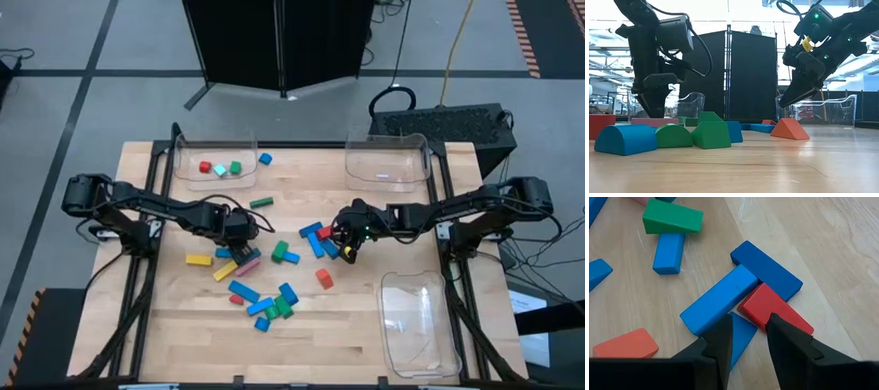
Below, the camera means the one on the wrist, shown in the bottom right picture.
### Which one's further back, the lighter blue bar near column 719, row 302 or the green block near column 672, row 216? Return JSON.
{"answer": "green block"}

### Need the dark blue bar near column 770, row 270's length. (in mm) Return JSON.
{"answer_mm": 72}

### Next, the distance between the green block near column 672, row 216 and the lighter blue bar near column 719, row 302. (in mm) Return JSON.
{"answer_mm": 109}

